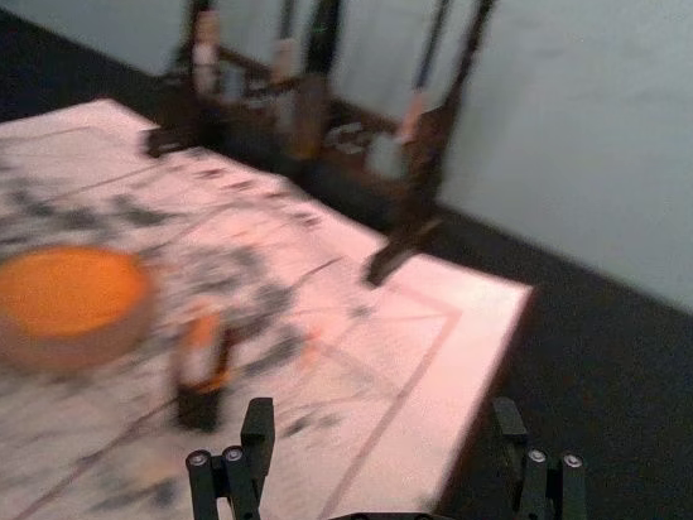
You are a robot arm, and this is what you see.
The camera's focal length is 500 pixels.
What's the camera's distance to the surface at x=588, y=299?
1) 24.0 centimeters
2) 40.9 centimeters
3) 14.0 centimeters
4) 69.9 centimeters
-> 2
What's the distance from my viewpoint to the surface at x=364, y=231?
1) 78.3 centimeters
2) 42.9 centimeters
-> 2
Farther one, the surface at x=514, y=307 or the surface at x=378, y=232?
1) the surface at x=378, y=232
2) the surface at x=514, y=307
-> 1
